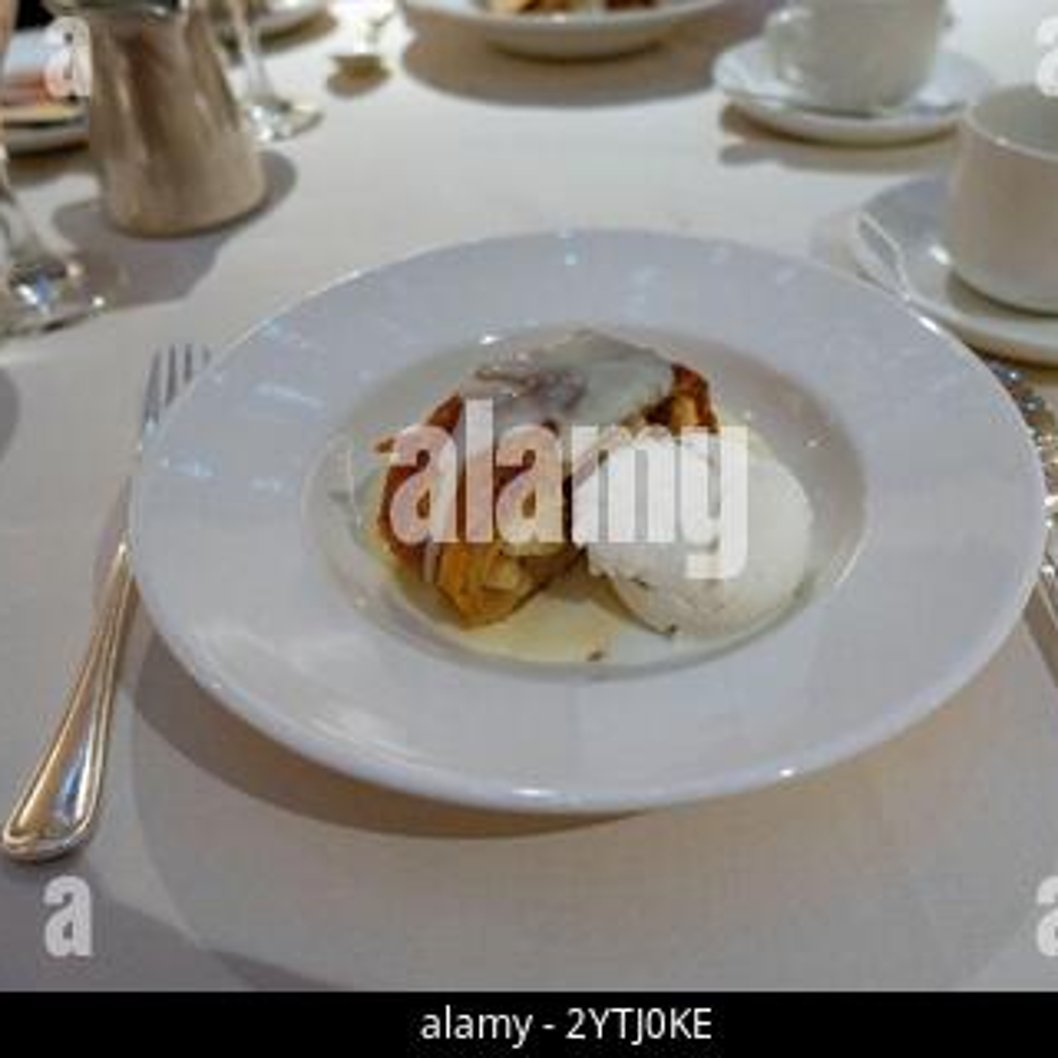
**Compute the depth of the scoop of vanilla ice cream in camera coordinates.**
13.4 inches

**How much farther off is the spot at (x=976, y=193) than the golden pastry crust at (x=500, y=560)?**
3.4 inches

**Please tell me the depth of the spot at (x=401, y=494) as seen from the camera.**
14.4 inches

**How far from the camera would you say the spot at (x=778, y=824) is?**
12.1 inches

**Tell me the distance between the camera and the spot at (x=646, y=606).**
13.8 inches

